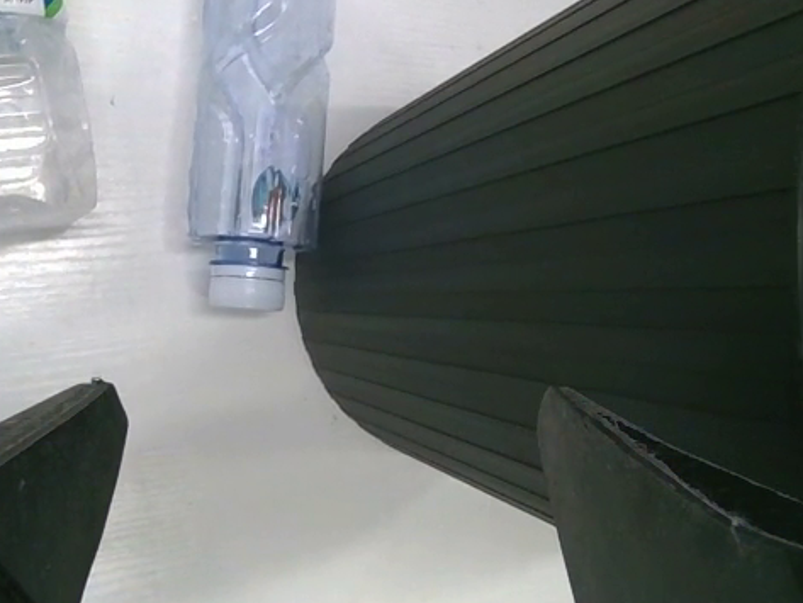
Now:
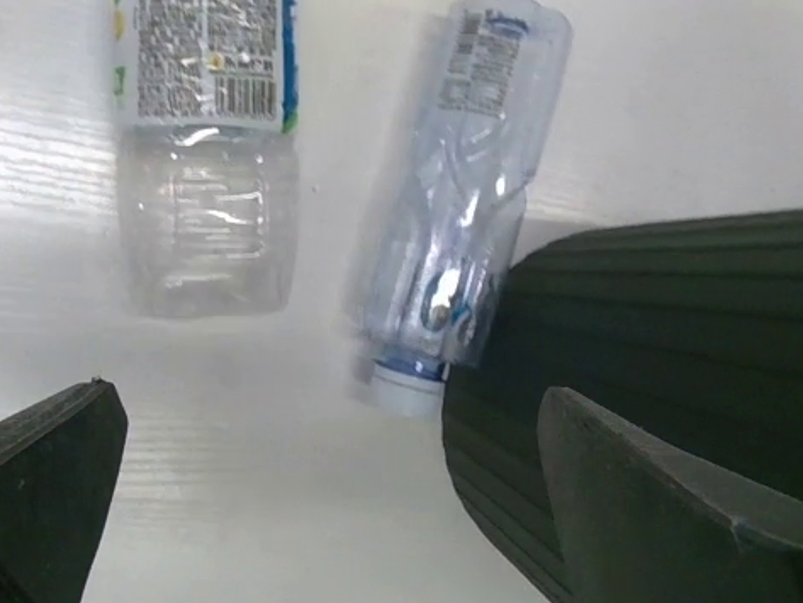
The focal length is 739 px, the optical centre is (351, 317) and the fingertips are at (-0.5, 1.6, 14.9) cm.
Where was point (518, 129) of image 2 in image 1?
out of view
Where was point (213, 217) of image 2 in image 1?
out of view
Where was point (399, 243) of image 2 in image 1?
[213, 143]
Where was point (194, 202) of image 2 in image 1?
out of view
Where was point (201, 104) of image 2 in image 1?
out of view
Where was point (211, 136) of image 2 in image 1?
out of view
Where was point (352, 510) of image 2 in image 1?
[223, 429]
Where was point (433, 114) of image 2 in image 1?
out of view
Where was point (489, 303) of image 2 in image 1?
[314, 180]
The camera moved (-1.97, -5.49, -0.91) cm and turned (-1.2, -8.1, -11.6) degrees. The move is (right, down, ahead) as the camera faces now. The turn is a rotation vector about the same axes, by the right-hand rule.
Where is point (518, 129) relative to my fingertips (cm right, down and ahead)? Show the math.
Match in image 1: out of view, so can't triangulate
Depth ≈ 30.0 cm
Right of the camera = (x - centre x) · depth / focal length = (518 - 351) · 30.0 / 739 = 6.8 cm
Down from the camera = (y - centre y) · depth / focal length = (129 - 317) · 30.0 / 739 = -7.6 cm
From the fingertips = (right, down, depth) - fingertips = (6.8, -7.6, 30.0) - (-0.5, 1.6, 14.9) = (7.3, -9.2, 15.1) cm
If I closed now, would that point be between the fingertips? no
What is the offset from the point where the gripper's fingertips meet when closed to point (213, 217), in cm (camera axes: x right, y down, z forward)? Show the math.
Match in image 1: out of view, so can't triangulate
Depth ≈ 25.5 cm
Right of the camera = (x - centre x) · depth / focal length = (213 - 351) · 25.5 / 739 = -4.8 cm
Down from the camera = (y - centre y) · depth / focal length = (217 - 317) · 25.5 / 739 = -3.5 cm
From the fingertips = (right, down, depth) - fingertips = (-4.8, -3.5, 25.5) - (-0.5, 1.6, 14.9) = (-4.3, -5.1, 10.6) cm
If I closed now, would that point be between the fingertips? no
